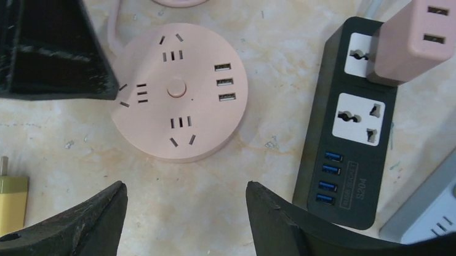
Input: Give the horizontal offset in the image from the fingertips to the adapter @ (417,37). Use mm. Use a full sentence.
Output: Compared with the fingertips, the adapter @ (417,37) sits off to the side by 134mm to the right.
Input: Give the horizontal offset in the image from the fingertips to the black strip @ (349,123). Use mm. Use a full sentence.
Output: Compared with the fingertips, the black strip @ (349,123) sits off to the side by 117mm to the right.
Input: If the hand keeps moving straight where it points, how far until the fingertips are level with the adapter @ (417,37) in mm? Use a full sentence.
Output: For the fingertips to be even with the adapter @ (417,37), the arm must advance 68mm.
Input: How far back from the lens is the black strip @ (349,123) in mm? Use a full sentence.
Output: From the viewpoint of this photo, the black strip @ (349,123) is 193mm away.
